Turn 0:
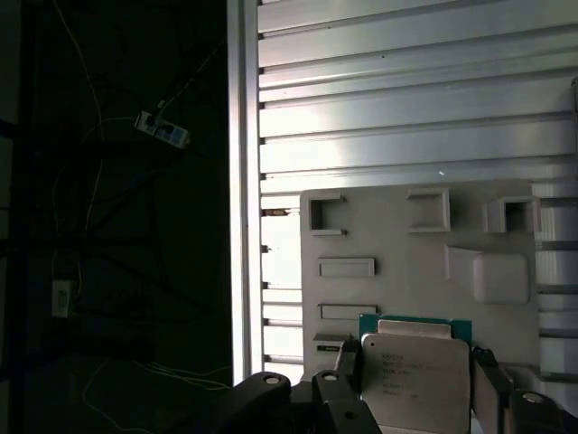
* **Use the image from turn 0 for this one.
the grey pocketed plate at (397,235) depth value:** 35.2 centimeters.
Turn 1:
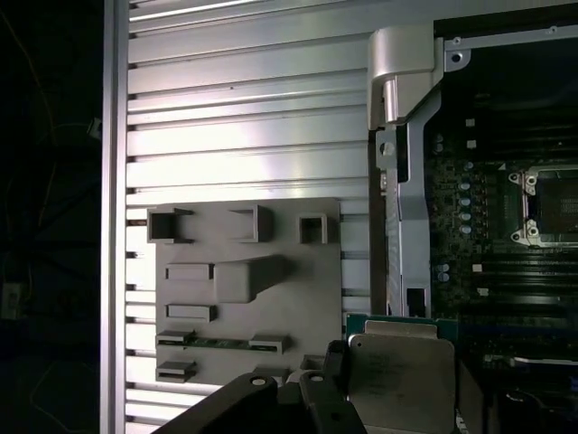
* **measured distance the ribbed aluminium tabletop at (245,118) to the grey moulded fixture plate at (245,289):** 23.3 centimeters.
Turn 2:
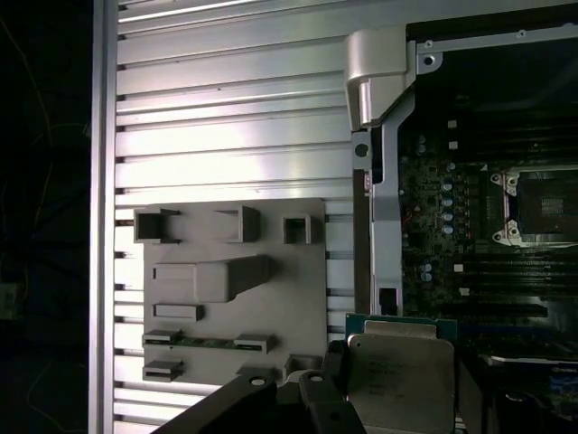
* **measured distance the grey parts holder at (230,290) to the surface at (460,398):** 16.5 centimeters.
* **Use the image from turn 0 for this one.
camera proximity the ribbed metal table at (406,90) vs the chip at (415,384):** The chip.
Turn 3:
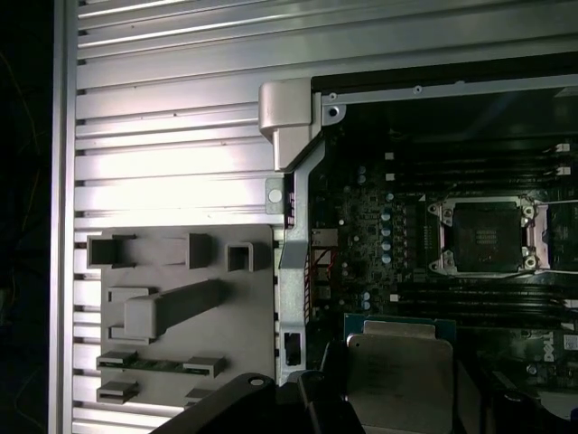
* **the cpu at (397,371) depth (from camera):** 12.2 centimeters.
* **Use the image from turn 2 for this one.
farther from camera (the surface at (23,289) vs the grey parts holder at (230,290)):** The surface at (23,289).
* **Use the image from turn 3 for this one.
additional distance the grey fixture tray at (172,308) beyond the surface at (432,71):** 9.1 centimeters.
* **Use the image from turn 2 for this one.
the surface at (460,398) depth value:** 14.3 centimeters.
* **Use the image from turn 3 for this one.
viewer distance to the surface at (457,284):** 33.9 centimeters.
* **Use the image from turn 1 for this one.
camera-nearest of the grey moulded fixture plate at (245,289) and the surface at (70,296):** The grey moulded fixture plate at (245,289).
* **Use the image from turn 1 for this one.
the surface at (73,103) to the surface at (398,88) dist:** 155.6 centimeters.
